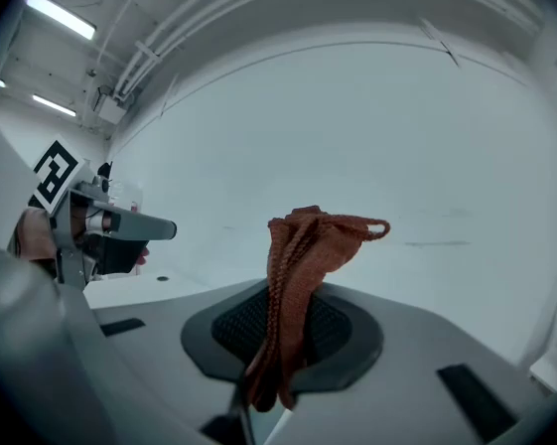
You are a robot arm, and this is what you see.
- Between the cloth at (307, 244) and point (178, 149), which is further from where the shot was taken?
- Point (178, 149)
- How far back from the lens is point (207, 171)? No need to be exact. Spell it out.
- Thirty-one inches
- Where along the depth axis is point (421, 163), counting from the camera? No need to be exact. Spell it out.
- Fifteen inches
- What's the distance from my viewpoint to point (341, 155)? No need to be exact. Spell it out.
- Twenty inches
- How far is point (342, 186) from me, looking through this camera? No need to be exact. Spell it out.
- Twenty inches
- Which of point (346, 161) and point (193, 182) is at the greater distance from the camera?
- Point (193, 182)
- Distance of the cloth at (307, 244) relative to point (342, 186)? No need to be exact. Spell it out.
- Nineteen inches
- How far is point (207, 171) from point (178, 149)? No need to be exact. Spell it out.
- Eighteen inches
